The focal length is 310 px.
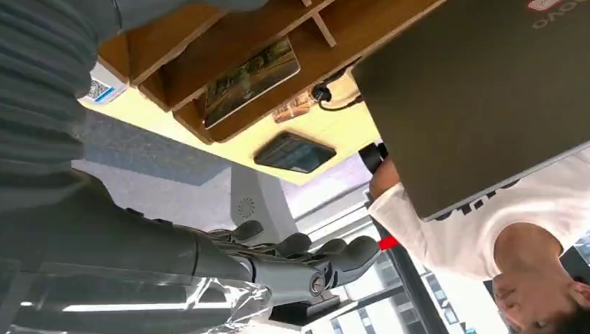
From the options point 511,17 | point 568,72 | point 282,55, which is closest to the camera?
point 282,55

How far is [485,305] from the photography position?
298.4 cm

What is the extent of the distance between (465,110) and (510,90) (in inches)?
1.28

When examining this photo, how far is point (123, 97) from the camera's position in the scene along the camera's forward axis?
0.309 m

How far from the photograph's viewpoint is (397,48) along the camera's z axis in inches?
14.07

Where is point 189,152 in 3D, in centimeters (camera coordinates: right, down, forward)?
(-57.0, -7.8, 167.7)

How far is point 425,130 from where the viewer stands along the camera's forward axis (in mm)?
261

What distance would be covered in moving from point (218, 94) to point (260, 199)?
3.900ft

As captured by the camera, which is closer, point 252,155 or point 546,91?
point 546,91

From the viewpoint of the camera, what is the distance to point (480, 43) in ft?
0.905

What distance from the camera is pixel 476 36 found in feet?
0.935

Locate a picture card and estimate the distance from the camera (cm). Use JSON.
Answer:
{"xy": [252, 81], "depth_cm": 15.3}

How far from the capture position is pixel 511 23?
0.873 feet

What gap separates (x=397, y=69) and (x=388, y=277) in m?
3.638

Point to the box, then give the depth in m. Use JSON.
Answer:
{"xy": [198, 73], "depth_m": 0.179}

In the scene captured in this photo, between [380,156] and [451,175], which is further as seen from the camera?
[380,156]

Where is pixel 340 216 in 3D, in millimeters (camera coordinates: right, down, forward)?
(536, 579, 3631)

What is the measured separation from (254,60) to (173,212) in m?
2.268

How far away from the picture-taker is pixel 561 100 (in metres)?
0.201
